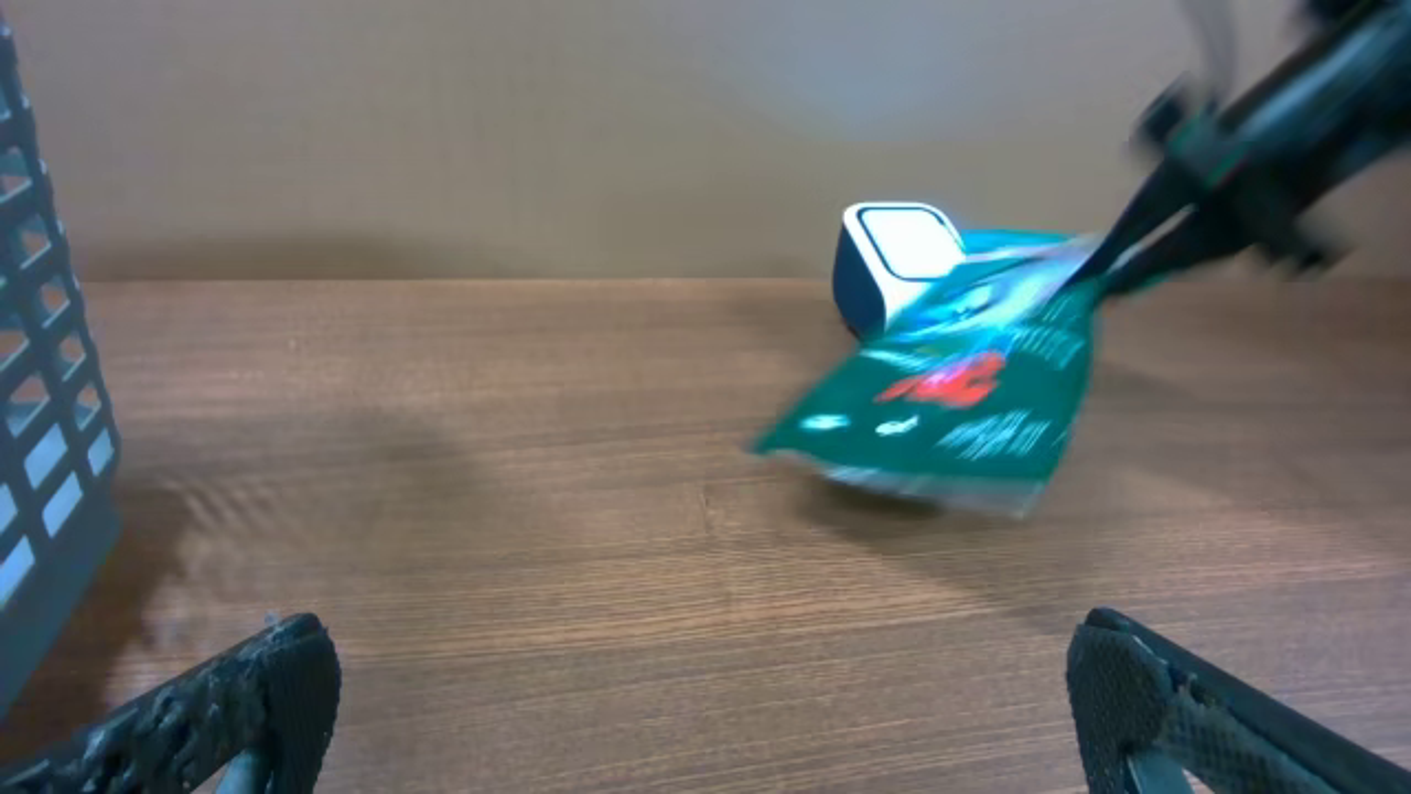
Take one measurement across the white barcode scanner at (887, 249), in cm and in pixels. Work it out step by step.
Actual size ≈ 9.9 cm
Endpoints: (833, 294), (935, 210)
Size in pixels = √((935 - 833)² + (294 - 210)²) = 132 px
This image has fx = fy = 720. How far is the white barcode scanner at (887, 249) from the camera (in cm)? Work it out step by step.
Distance = focal length × actual size / size in pixels = 720 × 9.9 / 132 = 54.0 cm
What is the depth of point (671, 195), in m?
0.581
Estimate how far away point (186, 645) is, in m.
0.276
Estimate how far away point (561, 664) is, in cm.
28.1
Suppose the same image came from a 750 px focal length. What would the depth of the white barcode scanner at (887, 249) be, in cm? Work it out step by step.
Distance = focal length × actual size / size in pixels = 750 × 9.9 / 132 = 56.2 cm
